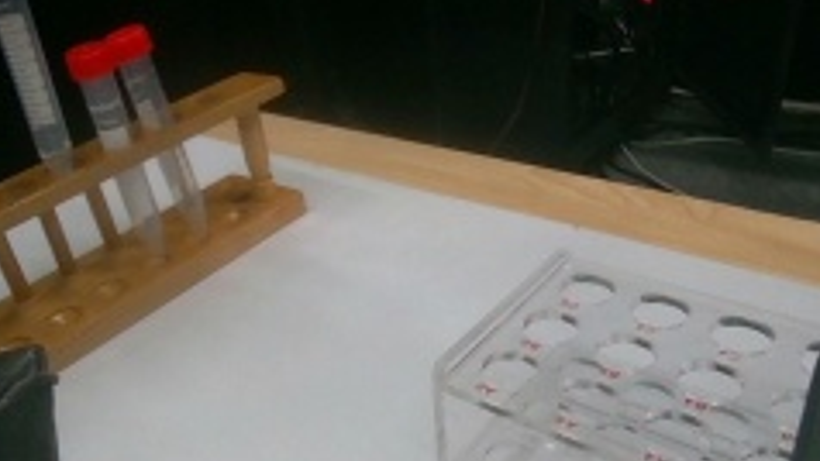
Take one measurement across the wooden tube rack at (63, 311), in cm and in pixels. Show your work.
True span: about 8.4 cm
Opposite edges: (60, 173), (129, 323)
Span in pixels = sqrt((129 - 60)^2 + (323 - 173)^2) = 165 px
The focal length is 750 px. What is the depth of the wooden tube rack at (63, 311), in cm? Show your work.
Distance from the camera = focal length * true span / span in pixels = 750 * 8.4 / 165 = 38.2 cm
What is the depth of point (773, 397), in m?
0.195
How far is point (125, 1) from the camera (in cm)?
130.9
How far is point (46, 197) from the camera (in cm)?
34.2
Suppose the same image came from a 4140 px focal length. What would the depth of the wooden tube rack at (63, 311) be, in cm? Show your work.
Distance from the camera = focal length * true span / span in pixels = 4140 * 8.4 / 165 = 210.8 cm
